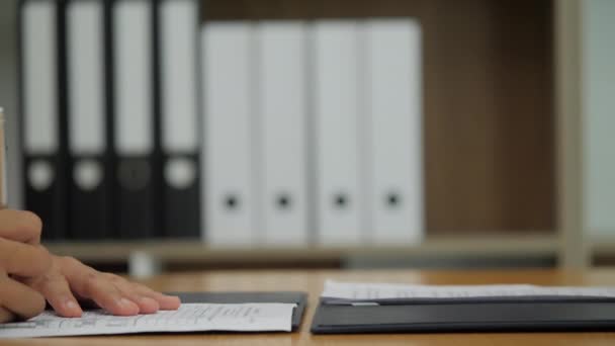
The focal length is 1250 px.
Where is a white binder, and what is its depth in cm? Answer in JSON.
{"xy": [339, 132], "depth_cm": 176.4}
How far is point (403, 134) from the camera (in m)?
1.750
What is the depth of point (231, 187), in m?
1.766
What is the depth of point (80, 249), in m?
1.792
